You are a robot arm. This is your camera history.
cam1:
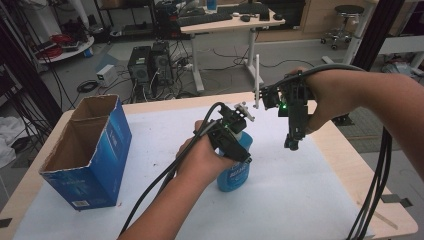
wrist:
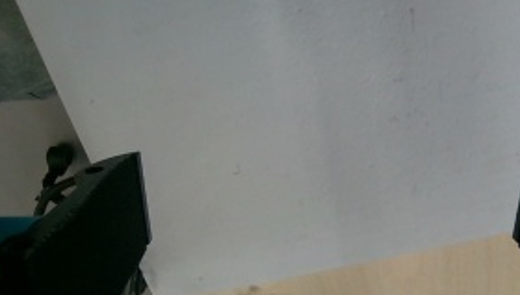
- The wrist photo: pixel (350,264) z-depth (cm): 31.7
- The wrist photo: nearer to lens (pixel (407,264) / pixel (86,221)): pixel (86,221)
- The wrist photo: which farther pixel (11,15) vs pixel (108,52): pixel (11,15)
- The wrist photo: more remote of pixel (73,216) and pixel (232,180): pixel (232,180)
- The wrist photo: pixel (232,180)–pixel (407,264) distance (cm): 16.5
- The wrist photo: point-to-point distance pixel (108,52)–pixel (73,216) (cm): 21.6
